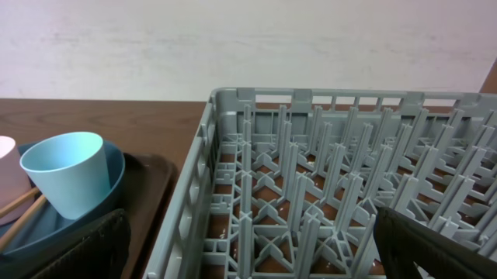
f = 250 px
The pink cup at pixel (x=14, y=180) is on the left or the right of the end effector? left
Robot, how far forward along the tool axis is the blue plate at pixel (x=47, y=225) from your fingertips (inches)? 5.7 in
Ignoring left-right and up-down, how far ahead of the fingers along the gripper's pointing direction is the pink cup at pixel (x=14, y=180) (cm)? 15.7 cm
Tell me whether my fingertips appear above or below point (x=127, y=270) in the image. above
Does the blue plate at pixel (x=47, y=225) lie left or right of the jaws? left
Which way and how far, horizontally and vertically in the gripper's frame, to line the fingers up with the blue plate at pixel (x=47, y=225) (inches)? left: 9.0 in, then down: 5.5 in
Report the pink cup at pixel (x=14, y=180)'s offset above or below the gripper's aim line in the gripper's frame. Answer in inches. down: 3.4 in
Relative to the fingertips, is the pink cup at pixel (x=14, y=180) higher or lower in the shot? higher
